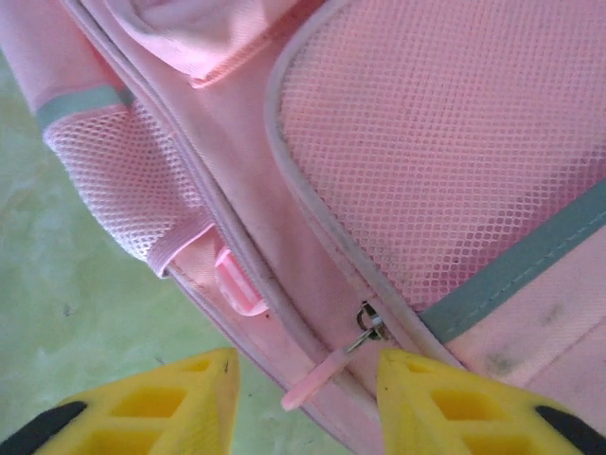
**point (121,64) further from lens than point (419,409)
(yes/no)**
Yes.

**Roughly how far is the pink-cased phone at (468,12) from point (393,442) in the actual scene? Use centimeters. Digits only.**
Can't see any pink-cased phone.

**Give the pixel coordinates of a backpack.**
(426,142)

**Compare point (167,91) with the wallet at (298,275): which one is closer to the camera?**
Not in the image.

